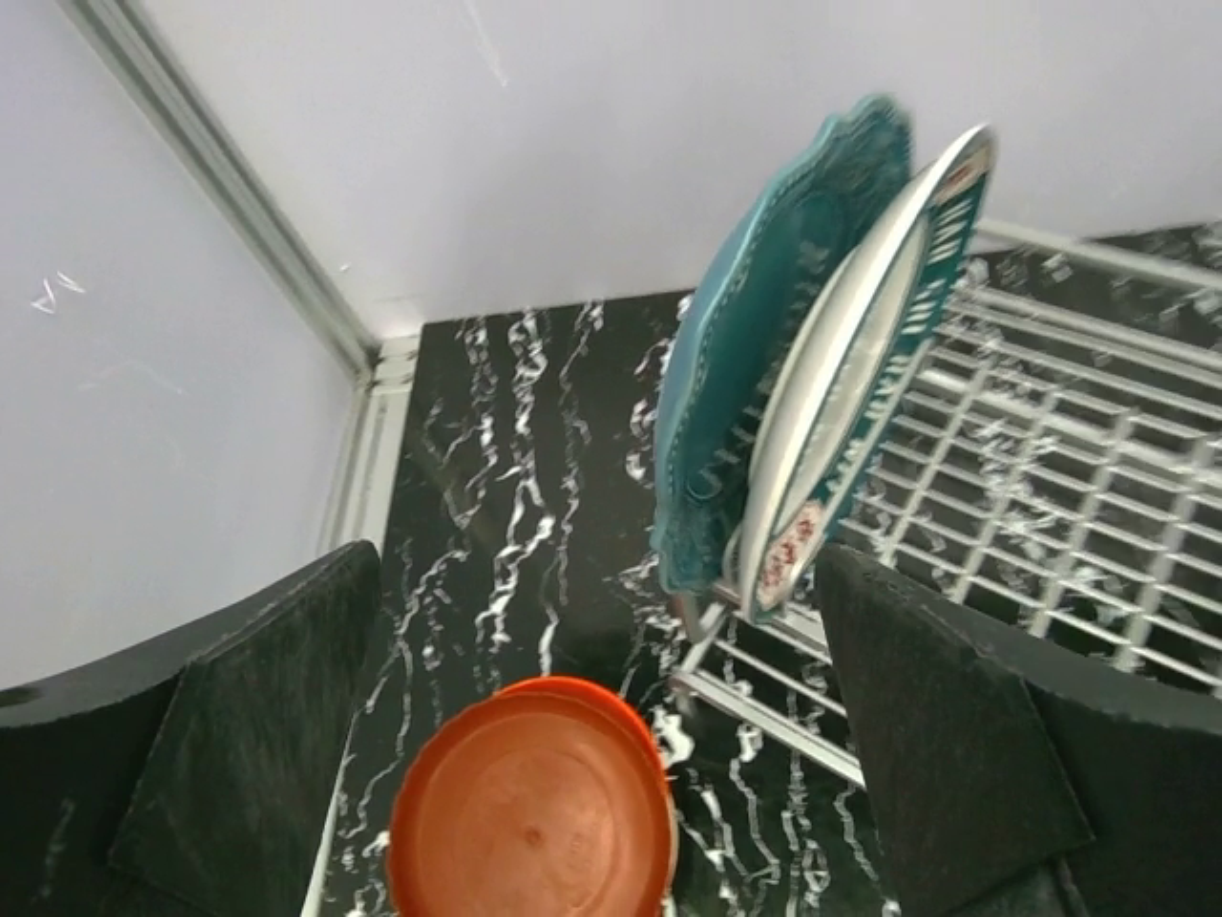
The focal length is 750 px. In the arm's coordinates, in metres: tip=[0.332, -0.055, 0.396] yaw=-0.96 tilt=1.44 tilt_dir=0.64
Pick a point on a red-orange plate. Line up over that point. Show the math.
Red-orange plate: pixel (531, 812)
Spot straight below the gripper: (720, 823)
Offset right in the image ~ -0.117 m
Offset up in the image ~ 0.004 m
Image right, in the arm's axes = (cos(yaw), sin(yaw)) = (cos(-0.96), sin(-0.96)) = (0.574, -0.819)
Image up, in the arm's axes = (-sin(yaw), cos(yaw)) = (0.819, 0.574)
Move = offset right * image right + offset up * image up = -0.117 * (0.574, -0.819) + 0.004 * (0.819, 0.574) = (-0.064, 0.098) m
Target = tip + move = (0.332, -0.055) + (-0.064, 0.098) = (0.268, 0.043) m
Length of the move = sqrt((-0.064)**2 + 0.098**2) = 0.117 m
Lined up before moving (within 0.02 m)? 0.117 >= 0.02, so no
